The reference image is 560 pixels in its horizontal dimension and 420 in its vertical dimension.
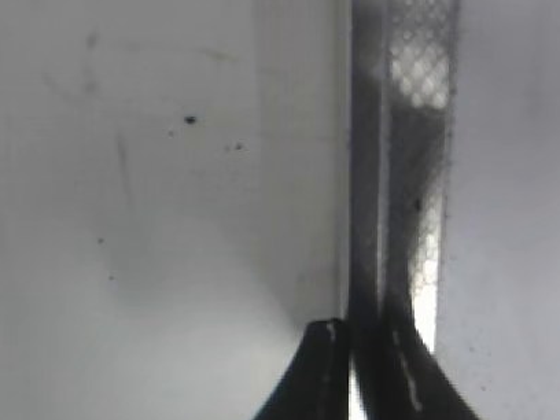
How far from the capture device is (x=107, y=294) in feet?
0.38

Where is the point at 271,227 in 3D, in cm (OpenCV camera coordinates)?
(-0.1, 0.3, 11.0)

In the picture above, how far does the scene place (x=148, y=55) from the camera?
0.328ft

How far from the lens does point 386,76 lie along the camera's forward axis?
0.10 meters

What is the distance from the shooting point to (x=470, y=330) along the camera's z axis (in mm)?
116

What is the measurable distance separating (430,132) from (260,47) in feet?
0.10

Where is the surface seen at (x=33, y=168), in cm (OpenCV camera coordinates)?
(-3.7, -0.6, 10.7)

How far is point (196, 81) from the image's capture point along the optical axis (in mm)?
101

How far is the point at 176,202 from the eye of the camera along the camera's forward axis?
109 millimetres

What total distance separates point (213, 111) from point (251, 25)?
14 millimetres

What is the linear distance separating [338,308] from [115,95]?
51 mm

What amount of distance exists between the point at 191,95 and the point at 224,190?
1.6cm

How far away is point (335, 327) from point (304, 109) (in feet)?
0.12

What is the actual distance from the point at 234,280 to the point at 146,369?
24mm

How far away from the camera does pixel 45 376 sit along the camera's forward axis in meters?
0.12

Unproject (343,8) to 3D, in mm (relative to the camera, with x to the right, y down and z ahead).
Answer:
(9, -29, 96)

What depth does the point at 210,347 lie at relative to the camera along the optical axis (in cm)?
11.9

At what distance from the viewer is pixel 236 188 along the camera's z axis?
0.11m
